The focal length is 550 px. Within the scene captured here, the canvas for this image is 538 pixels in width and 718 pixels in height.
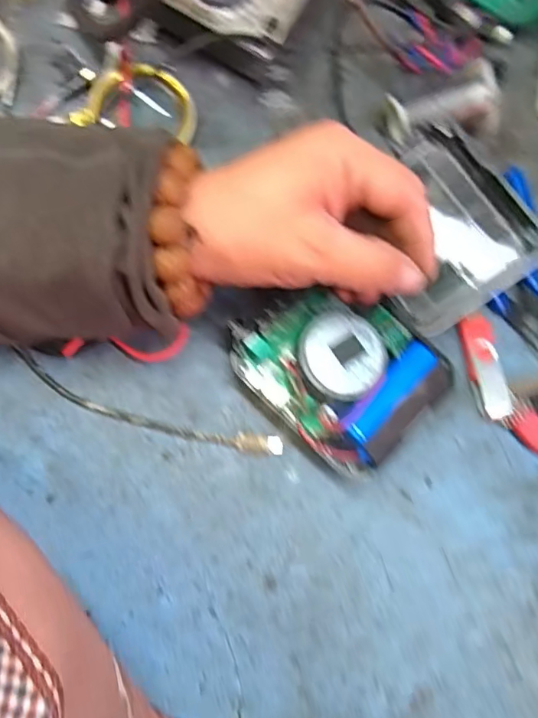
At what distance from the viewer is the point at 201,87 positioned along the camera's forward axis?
1.287 feet

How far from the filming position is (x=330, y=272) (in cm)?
27.3

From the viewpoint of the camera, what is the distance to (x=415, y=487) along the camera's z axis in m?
0.340

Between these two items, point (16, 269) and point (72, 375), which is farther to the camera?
point (72, 375)

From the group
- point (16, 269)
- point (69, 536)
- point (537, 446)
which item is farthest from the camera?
point (537, 446)

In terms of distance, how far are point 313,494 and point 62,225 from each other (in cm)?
20.7

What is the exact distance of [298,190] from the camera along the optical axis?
262 mm

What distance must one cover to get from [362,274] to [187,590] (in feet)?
0.661

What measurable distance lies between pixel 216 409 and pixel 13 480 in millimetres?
128

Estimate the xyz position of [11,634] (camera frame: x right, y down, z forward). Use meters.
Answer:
(-0.096, 0.103, 0.195)

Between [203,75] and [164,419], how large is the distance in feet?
0.805

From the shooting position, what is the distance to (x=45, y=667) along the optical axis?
0.637 feet

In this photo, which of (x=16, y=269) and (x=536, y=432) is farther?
(x=536, y=432)

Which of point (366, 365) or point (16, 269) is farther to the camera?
point (366, 365)

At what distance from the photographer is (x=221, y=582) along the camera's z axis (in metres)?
0.313

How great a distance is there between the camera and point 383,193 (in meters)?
0.268

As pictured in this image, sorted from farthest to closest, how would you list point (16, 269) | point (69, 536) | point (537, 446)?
point (537, 446), point (69, 536), point (16, 269)

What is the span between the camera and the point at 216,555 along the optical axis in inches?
12.46

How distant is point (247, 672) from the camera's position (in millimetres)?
304

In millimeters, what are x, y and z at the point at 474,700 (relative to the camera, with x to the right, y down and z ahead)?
(117, 195, 317)

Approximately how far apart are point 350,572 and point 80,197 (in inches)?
10.03

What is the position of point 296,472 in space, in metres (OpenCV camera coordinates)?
(0.016, 0.070, 0.335)

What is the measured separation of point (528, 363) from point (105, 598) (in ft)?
0.972
